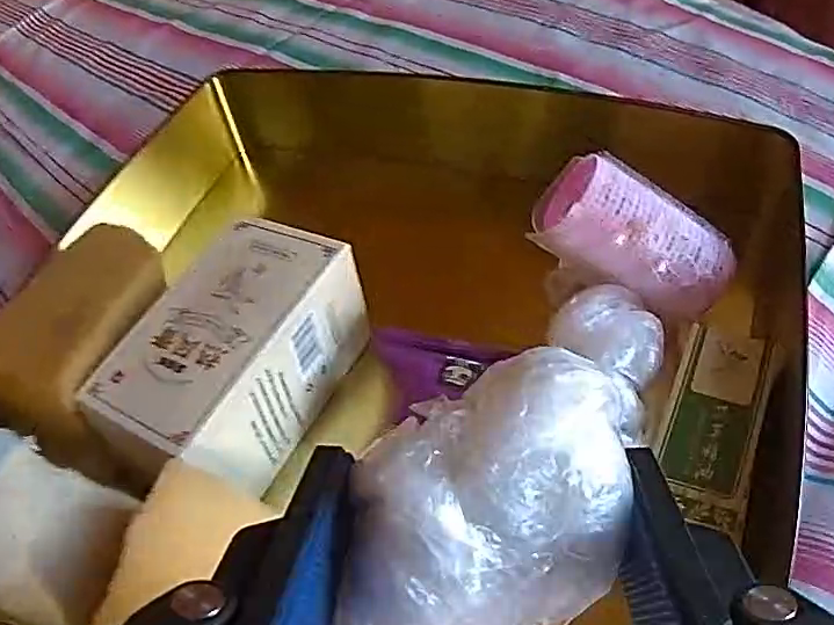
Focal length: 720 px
**Quick one: the pink roll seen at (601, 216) narrower than 7.3 centimetres?**
yes

**Which way should someone move the pink roll so it appears centred left-to-right in the photo, with the camera unchanged?**
left

